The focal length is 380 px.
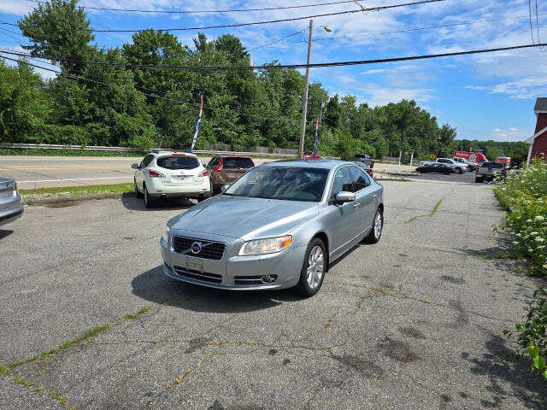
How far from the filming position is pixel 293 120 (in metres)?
60.8

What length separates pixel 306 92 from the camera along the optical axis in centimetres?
2661

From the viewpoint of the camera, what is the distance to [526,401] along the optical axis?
9.09ft

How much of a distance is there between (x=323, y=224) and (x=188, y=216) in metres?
1.69

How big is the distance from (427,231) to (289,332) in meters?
6.28

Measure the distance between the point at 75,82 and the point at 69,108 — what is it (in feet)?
8.24

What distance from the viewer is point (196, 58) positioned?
49.9m

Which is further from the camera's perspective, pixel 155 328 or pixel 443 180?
pixel 443 180

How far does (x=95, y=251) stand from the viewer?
620cm

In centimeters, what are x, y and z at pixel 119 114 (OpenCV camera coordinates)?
(-1438, -840, 3553)

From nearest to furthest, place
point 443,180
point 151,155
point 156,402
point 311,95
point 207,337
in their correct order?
point 156,402 → point 207,337 → point 151,155 → point 443,180 → point 311,95

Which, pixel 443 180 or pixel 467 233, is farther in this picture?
pixel 443 180

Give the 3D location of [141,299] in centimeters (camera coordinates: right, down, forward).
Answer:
(-152, 109, 439)

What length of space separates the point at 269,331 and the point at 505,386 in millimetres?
1982

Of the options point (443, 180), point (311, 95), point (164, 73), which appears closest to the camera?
point (443, 180)

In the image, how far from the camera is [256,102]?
55281 mm

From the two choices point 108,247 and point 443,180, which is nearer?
point 108,247

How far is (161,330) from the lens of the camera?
12.0 feet

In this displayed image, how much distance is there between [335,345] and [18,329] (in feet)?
9.75

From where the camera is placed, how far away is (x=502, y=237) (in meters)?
8.48

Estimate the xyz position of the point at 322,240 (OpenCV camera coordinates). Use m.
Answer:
(0.63, 0.45, 4.86)

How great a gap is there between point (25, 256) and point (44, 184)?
885 cm

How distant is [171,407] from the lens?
8.54ft
